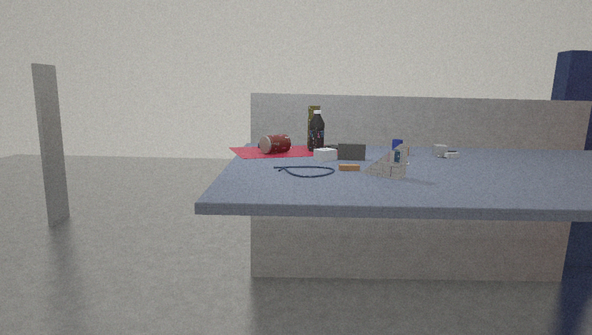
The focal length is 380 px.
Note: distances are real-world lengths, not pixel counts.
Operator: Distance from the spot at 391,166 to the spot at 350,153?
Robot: 30.5 centimeters
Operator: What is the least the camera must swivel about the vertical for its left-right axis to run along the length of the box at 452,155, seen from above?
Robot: 21°
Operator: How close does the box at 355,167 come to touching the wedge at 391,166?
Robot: 1.6 centimeters
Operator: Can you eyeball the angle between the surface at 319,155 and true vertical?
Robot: 0°
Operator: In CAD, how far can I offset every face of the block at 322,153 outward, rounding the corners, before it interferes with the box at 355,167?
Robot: 13.7 centimeters
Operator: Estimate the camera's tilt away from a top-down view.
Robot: 79°
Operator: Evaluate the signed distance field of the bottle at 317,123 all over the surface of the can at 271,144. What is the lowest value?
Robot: 9.5 centimeters
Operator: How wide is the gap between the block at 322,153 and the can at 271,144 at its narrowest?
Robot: 15.0 centimeters
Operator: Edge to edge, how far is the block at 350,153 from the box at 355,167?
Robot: 16.6 centimeters
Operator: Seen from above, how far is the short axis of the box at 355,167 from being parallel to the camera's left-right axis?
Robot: 84°
